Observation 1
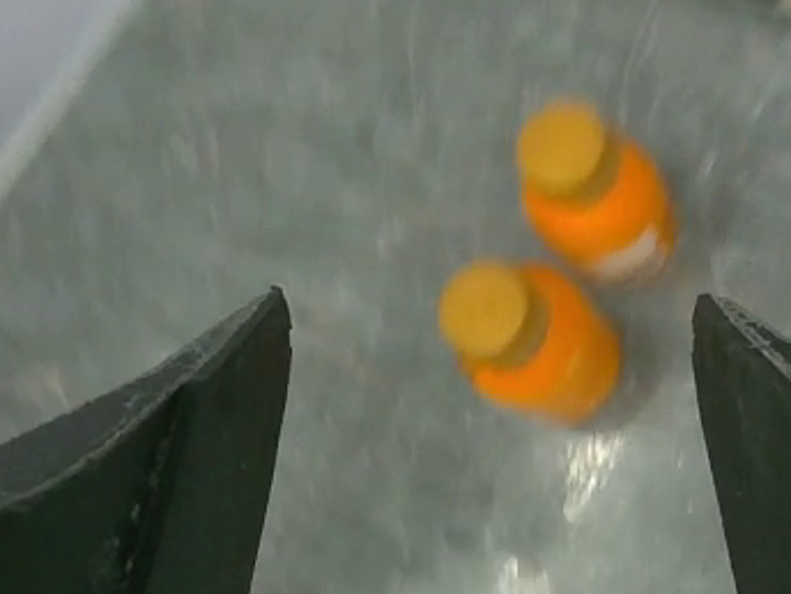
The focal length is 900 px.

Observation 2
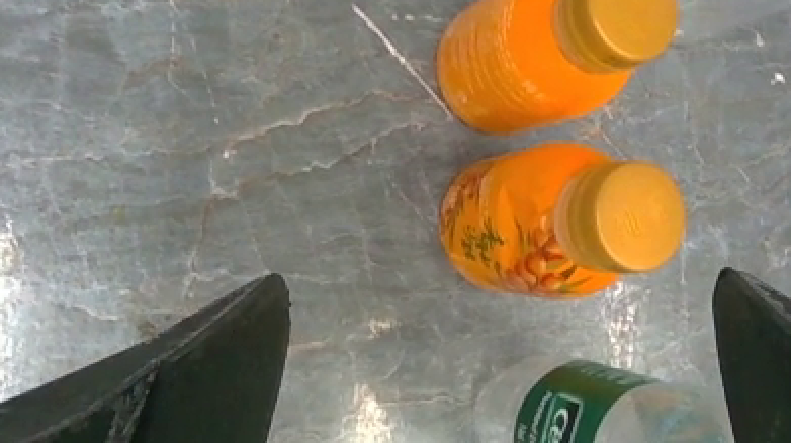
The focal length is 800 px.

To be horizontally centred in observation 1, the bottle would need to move left.
